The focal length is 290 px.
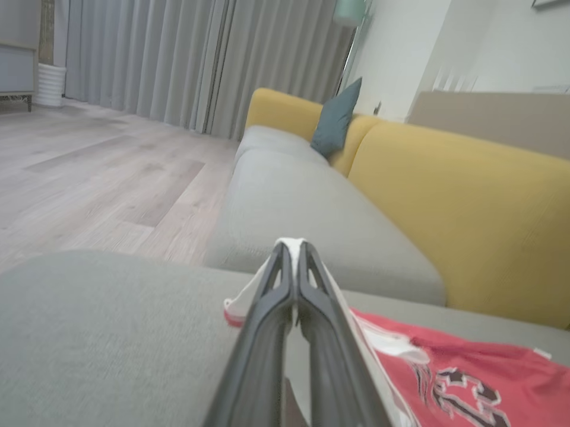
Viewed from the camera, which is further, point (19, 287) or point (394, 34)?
point (394, 34)

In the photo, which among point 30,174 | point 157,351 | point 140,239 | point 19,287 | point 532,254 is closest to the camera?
point 157,351

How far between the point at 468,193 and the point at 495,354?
509mm

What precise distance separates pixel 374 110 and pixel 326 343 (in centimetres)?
251.2

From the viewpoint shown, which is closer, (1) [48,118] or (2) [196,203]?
(2) [196,203]

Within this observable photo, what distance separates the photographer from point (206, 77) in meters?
3.345

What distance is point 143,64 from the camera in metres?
3.285

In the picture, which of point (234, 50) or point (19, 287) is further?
point (234, 50)

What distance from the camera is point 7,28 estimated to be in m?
2.309

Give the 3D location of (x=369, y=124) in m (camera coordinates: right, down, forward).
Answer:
(0.480, -0.506, 1.653)

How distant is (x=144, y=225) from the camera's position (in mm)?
1207

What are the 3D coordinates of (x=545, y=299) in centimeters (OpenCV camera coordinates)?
(59.0, 19.5, 61.4)

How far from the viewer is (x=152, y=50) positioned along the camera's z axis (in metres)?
3.241

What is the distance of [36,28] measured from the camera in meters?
2.602

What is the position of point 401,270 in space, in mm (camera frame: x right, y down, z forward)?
(268, 132, 653)

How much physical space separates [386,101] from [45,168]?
2.140m

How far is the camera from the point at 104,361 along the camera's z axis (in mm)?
244

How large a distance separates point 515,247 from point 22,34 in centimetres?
370.7

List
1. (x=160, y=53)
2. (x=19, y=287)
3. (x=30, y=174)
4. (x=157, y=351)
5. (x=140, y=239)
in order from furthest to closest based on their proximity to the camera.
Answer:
(x=160, y=53), (x=30, y=174), (x=140, y=239), (x=19, y=287), (x=157, y=351)

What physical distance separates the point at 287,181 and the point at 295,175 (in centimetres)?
13.0

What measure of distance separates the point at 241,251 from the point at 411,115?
63.47 inches

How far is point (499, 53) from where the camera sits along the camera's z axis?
1.504 m

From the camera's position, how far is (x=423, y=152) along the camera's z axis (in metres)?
1.007
